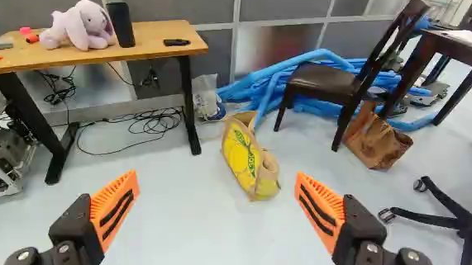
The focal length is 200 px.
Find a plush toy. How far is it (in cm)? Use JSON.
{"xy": [79, 26], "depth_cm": 79.4}
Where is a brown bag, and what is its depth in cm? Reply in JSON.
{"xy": [375, 137], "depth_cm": 123.8}
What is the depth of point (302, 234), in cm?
97.7
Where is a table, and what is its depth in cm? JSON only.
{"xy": [163, 40], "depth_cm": 99.1}
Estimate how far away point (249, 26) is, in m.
1.540
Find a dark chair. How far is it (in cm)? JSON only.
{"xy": [330, 82], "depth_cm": 126.6}
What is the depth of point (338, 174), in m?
1.258
